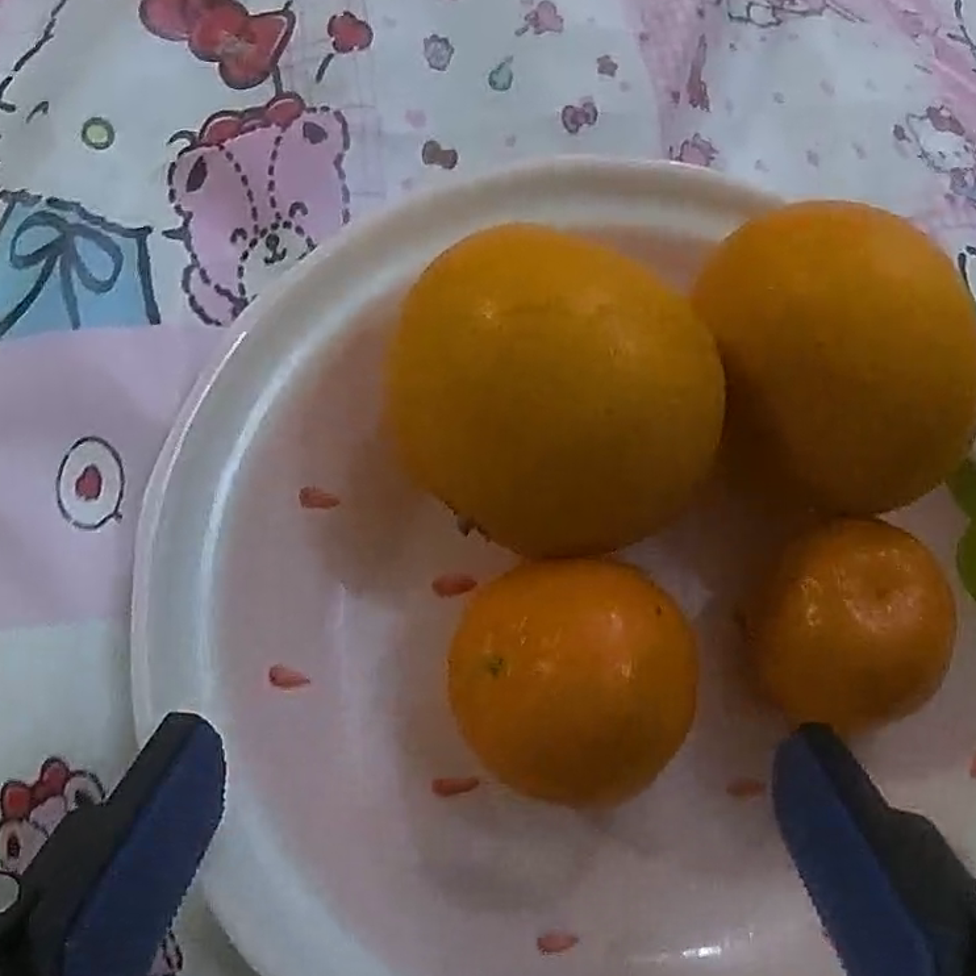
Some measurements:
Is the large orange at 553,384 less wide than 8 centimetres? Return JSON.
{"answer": true}
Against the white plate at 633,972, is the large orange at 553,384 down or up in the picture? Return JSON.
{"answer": "up"}
